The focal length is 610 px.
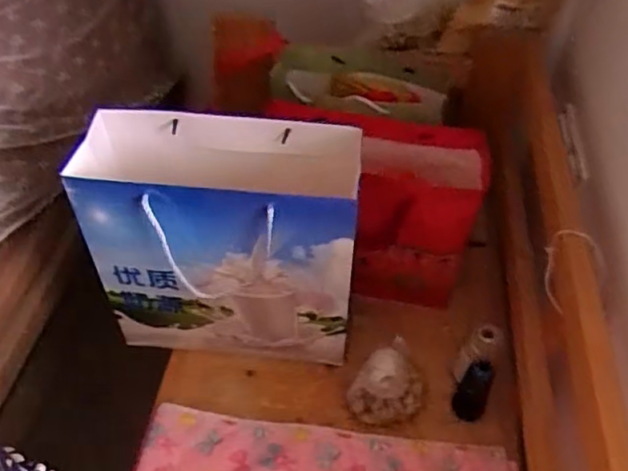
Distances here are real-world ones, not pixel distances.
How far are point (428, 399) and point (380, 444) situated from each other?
0.095 m

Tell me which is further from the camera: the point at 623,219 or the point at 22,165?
the point at 623,219

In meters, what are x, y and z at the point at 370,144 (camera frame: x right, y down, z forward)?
(0.084, -0.136, 0.904)

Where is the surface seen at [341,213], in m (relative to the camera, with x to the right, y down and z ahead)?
(0.030, -0.024, 0.657)

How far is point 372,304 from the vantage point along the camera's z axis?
0.974m

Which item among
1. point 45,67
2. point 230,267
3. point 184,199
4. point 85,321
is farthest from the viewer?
point 85,321

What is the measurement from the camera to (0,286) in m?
0.914

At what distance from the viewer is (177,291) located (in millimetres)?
797

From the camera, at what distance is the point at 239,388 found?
866mm

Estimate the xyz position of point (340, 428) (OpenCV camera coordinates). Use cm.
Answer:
(3.5, 26.2, 82.2)

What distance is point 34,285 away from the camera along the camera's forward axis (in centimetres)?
96.8

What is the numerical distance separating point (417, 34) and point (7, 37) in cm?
59.9

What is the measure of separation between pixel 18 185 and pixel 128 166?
0.482ft

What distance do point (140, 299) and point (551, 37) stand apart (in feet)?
2.575

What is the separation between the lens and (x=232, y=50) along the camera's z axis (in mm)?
1058

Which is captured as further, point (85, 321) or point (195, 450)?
point (85, 321)

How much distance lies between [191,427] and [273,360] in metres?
0.150

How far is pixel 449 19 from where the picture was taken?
924mm

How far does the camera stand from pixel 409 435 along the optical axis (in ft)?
2.693

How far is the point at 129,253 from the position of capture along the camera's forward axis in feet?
2.466

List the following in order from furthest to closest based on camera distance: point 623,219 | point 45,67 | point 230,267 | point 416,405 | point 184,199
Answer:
point 623,219
point 45,67
point 416,405
point 230,267
point 184,199

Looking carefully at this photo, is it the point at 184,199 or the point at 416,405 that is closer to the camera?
the point at 184,199

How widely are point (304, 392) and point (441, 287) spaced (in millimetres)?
259
